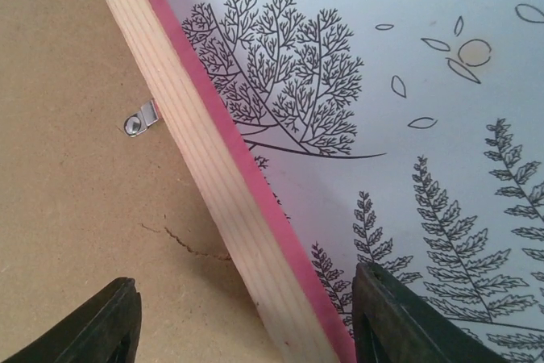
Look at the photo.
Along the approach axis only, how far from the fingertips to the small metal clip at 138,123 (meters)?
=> Roughly 0.059 m ahead of the tips.
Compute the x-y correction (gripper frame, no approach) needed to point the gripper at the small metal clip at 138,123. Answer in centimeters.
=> Shift 3.7 cm to the left and 3.1 cm up.
